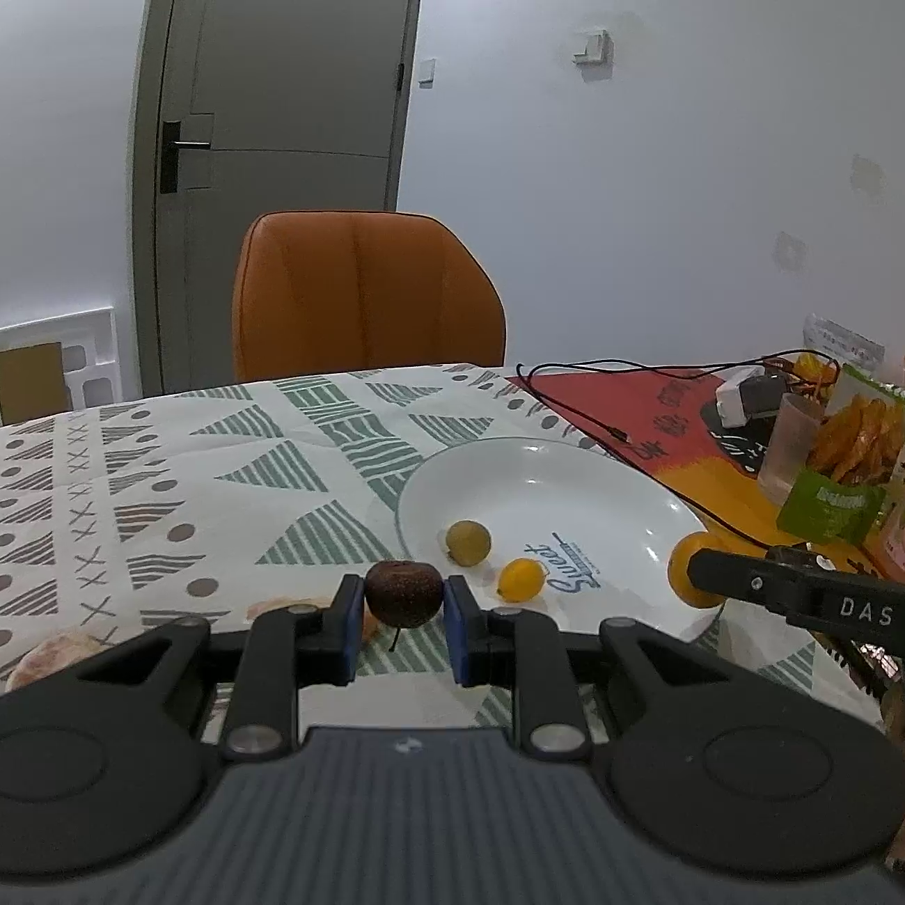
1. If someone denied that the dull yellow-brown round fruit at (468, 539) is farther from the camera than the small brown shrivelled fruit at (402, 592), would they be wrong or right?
wrong
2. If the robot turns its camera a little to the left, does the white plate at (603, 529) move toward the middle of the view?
no
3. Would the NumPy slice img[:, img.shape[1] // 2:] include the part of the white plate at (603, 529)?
yes
